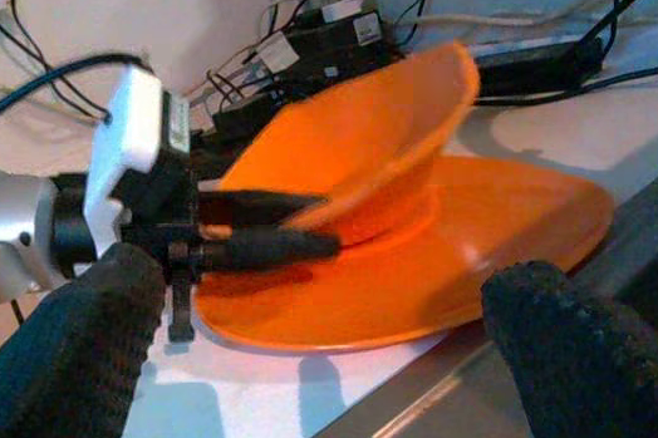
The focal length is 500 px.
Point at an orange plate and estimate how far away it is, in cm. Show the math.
Pixel: (406, 285)
Edges: (251, 343), (576, 178)
Size in pixels = √((576 - 251)² + (343 - 178)²) = 364 px
Real size ≈ 19.6 cm
Depth = focal length · real size / size in pixels = 500 · 19.6 / 364 = 26.9 cm
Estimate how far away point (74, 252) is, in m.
0.234
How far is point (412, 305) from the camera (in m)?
0.237
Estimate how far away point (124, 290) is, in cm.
8.3
